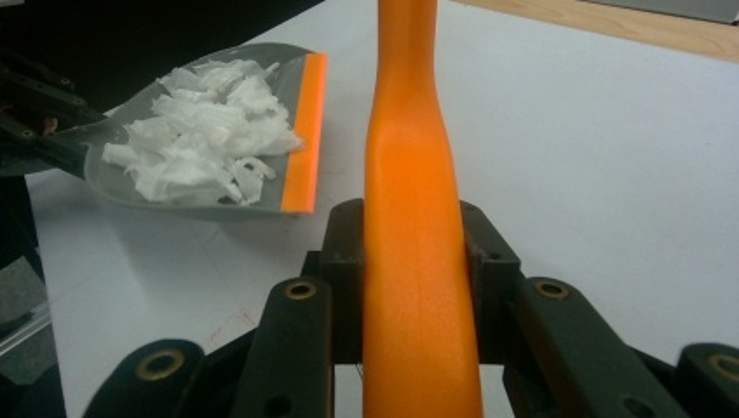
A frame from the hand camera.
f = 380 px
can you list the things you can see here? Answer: orange handle, black gripper, dustpan, white paper scraps, white tabletop
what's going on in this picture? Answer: a black gripper is holding an orange handle over a white table, while a grey dustpan full of crumpled white paper is held off to the left.
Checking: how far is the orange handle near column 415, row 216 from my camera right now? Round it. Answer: 9cm.
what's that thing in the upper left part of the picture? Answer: it's a grey dustpan with an orange edge, holding scraps of white paper.
